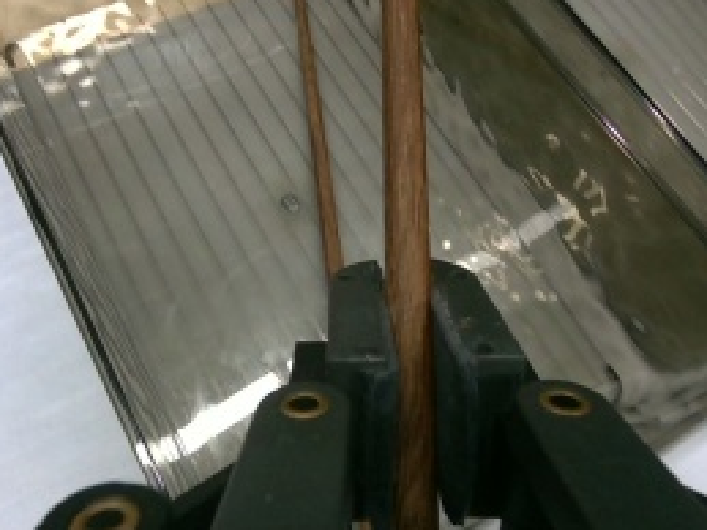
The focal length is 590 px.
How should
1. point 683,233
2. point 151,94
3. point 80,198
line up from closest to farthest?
point 683,233
point 80,198
point 151,94

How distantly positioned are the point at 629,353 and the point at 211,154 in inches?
7.13

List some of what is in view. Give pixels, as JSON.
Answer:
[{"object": "slim brown wooden chopstick", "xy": [399, 146]}]

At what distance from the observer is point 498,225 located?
24.0 cm

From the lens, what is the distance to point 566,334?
0.740ft

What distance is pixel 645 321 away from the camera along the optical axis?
215 millimetres

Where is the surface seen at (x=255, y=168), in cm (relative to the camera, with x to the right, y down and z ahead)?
(-4.0, -3.9, 23.9)

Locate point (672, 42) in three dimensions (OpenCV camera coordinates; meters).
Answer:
(0.156, -0.109, 0.288)

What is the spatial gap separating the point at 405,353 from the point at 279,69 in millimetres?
199

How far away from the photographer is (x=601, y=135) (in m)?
0.192

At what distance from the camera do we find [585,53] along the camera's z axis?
0.186 m

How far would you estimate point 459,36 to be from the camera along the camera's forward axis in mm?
230

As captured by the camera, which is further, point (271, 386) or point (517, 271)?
point (517, 271)

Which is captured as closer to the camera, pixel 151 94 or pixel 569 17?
pixel 569 17

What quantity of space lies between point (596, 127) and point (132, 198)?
170mm

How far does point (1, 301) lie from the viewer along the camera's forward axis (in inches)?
8.30

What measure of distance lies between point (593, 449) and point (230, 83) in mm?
229

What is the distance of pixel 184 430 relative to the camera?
19.6 centimetres
